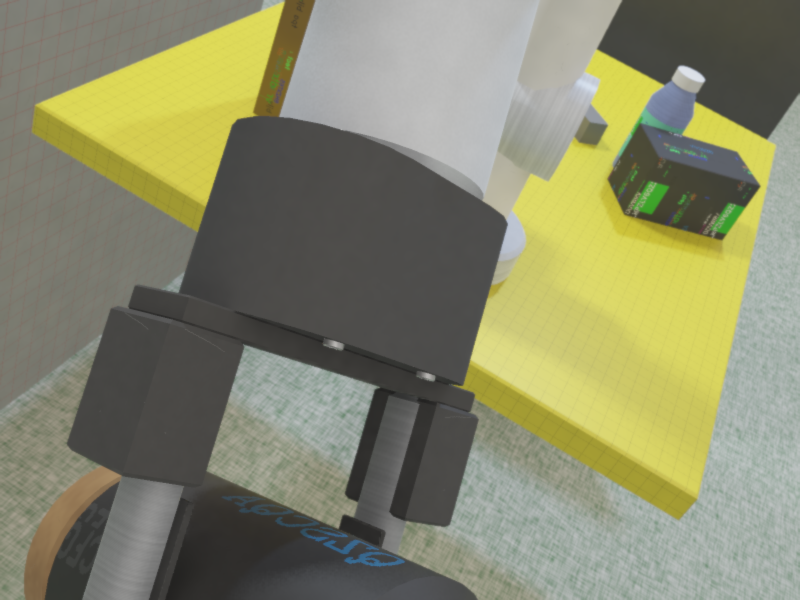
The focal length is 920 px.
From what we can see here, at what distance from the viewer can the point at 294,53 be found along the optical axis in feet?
2.63

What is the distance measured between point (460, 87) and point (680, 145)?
782mm

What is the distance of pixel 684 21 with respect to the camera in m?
1.44

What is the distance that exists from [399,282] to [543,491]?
1554 mm

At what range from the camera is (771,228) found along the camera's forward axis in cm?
294.1

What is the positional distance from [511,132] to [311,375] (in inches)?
43.41

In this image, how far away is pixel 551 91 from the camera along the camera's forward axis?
2.194ft

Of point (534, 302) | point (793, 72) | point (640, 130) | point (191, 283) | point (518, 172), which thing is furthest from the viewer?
point (793, 72)

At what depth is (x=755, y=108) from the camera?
145.9 centimetres

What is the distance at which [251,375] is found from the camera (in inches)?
65.63

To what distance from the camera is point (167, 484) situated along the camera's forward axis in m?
0.20

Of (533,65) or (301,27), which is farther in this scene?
(301,27)

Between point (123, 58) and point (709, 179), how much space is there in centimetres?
75.6

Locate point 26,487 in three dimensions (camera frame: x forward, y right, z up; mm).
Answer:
(1343, -543, -273)

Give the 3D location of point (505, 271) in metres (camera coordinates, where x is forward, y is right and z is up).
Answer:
(0.764, 0.087, 0.024)

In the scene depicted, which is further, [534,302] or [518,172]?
[534,302]

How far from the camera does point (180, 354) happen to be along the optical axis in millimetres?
194
